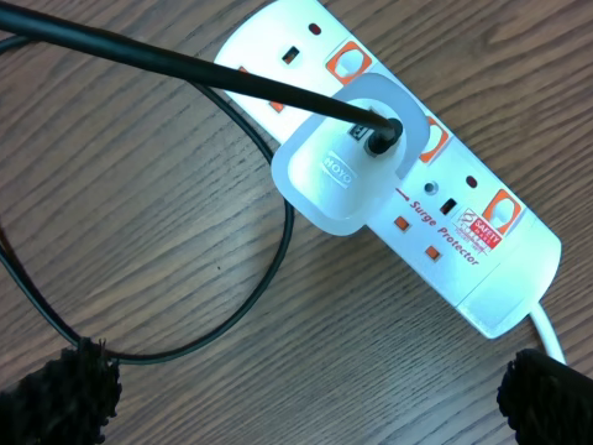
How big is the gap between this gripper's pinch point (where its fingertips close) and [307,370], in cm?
15.4

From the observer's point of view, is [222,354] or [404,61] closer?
[404,61]

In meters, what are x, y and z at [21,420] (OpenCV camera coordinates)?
(-0.046, 0.033, 0.070)

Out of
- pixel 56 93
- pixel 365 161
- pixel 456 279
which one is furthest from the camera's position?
pixel 56 93

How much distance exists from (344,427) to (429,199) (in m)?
0.15

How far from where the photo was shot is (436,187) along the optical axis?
0.20m

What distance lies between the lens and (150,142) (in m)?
0.23

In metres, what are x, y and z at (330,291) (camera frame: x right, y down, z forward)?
(0.020, 0.040, 0.233)

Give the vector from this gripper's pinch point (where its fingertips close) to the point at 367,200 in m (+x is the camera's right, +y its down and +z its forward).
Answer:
(0.025, -0.044, 0.074)

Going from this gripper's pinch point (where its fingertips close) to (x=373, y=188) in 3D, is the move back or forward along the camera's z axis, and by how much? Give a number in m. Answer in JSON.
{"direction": "forward", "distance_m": 0.073}

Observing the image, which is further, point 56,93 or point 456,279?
point 56,93

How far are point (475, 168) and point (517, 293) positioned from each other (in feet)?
0.22

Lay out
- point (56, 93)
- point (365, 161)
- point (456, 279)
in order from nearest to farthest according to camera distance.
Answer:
1. point (365, 161)
2. point (456, 279)
3. point (56, 93)

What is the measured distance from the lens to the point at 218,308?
238mm

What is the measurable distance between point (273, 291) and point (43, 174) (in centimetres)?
14.6

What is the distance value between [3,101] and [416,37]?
0.23m

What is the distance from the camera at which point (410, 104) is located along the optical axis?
0.17m

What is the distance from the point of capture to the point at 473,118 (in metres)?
0.22

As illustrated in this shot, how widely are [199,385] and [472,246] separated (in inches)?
6.94

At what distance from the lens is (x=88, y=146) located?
231 mm

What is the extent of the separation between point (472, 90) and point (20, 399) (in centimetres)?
23.0

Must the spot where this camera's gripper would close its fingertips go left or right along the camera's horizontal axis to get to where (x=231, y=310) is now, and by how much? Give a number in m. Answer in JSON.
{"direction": "left", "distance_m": 0.043}

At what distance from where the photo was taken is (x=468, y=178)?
0.20m

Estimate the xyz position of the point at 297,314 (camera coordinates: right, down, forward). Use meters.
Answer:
(0.001, 0.054, 0.236)

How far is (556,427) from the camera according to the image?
0.247 feet

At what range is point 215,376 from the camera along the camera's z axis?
0.796 ft
